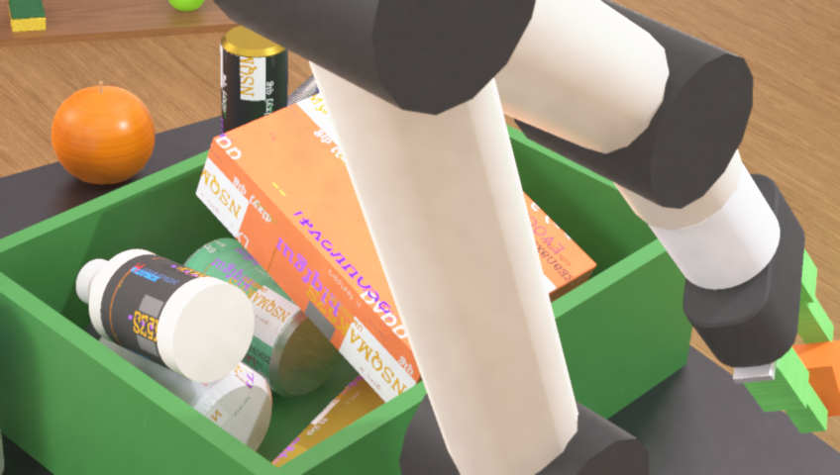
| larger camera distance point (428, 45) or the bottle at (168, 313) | The bottle at (168, 313) |
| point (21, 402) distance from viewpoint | 108 cm |
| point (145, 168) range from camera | 141 cm |
